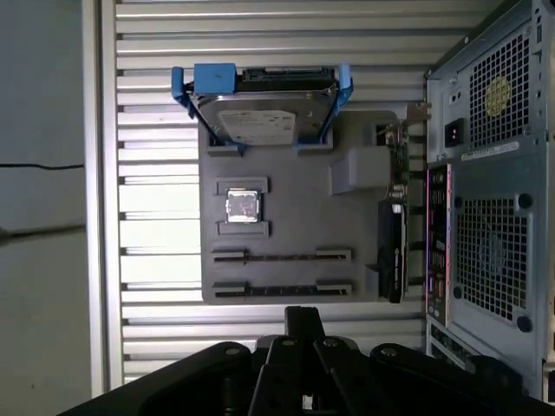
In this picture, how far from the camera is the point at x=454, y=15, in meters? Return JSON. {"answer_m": 0.376}
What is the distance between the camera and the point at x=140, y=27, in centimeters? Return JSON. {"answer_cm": 37.7}
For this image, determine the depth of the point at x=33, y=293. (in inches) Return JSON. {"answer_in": 46.6}
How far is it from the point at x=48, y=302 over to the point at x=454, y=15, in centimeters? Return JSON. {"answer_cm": 138.9}
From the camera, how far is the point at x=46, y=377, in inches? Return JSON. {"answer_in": 46.9}
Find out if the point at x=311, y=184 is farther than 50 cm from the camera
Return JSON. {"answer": false}
